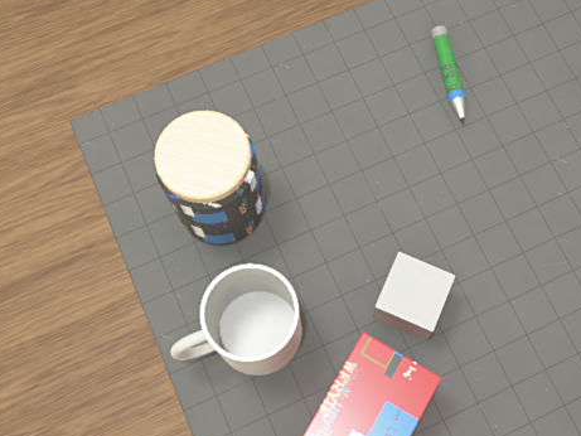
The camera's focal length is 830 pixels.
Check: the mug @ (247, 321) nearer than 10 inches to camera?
no
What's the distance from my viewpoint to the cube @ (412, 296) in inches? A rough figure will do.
The cube @ (412, 296) appears at a camera distance of 30 inches.
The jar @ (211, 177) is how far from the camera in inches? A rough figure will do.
The jar @ (211, 177) lies at roughly 28 inches from the camera.
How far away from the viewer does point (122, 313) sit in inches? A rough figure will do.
The depth of point (122, 313) is 65 inches.
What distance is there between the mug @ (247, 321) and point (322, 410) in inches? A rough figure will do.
Measured point to point, the mug @ (247, 321) and point (322, 410) are 5 inches apart.
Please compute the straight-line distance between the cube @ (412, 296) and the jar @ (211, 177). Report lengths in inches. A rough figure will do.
The distance of the cube @ (412, 296) from the jar @ (211, 177) is about 9 inches.
